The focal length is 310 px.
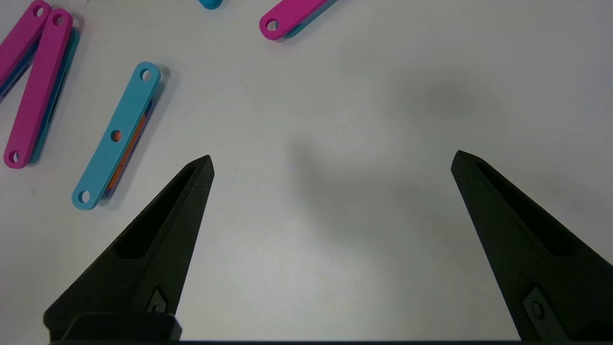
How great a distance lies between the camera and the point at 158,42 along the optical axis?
24.1cm

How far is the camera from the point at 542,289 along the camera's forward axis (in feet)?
0.25

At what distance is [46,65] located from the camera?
239 millimetres

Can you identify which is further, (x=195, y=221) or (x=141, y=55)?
(x=141, y=55)

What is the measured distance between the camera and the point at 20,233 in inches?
9.67

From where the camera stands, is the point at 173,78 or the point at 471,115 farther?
the point at 173,78

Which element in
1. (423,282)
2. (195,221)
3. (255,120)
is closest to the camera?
(195,221)

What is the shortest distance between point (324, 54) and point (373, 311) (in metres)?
0.18

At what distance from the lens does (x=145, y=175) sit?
234mm

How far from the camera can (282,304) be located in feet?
0.69

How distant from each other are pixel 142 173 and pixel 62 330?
19.0cm

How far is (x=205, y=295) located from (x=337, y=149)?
5.46 inches

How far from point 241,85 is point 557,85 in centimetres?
21.3

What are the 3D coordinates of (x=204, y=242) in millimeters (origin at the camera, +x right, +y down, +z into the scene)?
(-75, 47, 223)

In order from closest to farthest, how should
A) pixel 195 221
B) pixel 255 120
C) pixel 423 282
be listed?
1. pixel 195 221
2. pixel 423 282
3. pixel 255 120

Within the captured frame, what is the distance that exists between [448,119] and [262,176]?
13.2cm

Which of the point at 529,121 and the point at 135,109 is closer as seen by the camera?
the point at 529,121

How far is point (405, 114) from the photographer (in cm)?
21.2

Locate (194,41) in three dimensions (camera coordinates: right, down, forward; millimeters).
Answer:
(-87, -103, 237)

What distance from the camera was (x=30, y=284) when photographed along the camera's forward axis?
0.24 meters

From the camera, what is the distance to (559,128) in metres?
0.20

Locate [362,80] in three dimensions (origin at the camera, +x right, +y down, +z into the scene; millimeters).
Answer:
(37, -67, 218)

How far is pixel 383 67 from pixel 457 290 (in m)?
0.15
